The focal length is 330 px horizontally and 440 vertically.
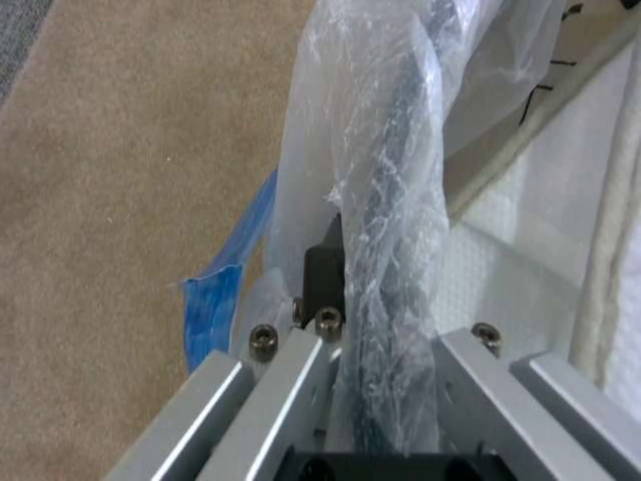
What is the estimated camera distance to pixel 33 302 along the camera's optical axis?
1.246 ft

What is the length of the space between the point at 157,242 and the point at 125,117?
0.139 m

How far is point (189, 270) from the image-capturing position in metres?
0.424

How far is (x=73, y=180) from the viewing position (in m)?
0.417

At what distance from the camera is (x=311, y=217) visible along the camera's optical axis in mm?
151

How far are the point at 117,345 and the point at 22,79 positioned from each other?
29.9 centimetres

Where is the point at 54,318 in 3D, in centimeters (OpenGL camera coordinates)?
(-31.3, -6.7, -38.1)

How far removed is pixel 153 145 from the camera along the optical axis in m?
0.442

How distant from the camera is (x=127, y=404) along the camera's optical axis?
377 millimetres

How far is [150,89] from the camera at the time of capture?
0.453 m

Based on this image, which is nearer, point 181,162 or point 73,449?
point 73,449

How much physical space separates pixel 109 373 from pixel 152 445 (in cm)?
39.2

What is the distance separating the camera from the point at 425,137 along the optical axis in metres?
0.105

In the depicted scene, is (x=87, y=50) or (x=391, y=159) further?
(x=87, y=50)

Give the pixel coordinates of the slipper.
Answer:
(534, 267)

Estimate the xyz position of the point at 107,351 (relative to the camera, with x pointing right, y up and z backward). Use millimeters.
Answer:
(-253, -97, -386)

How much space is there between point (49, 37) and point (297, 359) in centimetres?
56.5
